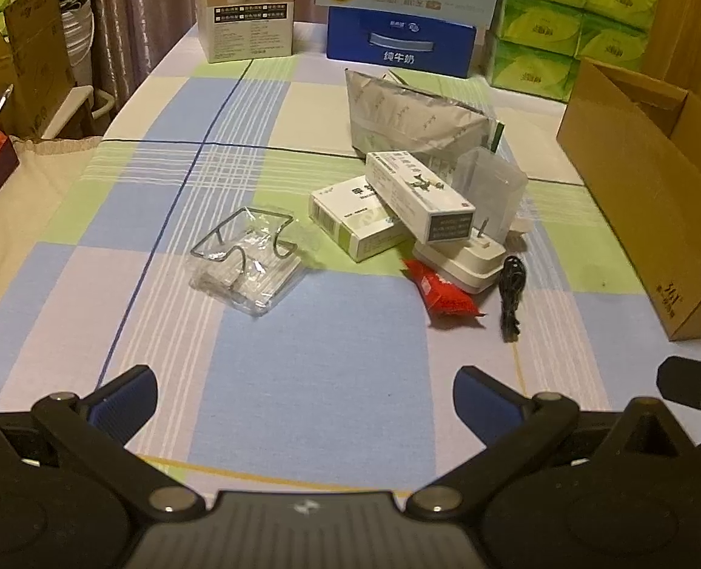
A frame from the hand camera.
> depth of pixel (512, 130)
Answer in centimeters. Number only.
56
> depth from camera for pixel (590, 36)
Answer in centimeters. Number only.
56
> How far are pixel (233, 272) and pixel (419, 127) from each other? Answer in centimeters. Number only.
21
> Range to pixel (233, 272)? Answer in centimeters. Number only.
35
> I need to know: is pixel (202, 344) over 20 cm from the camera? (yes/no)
yes
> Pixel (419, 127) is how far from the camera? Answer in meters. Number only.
0.40
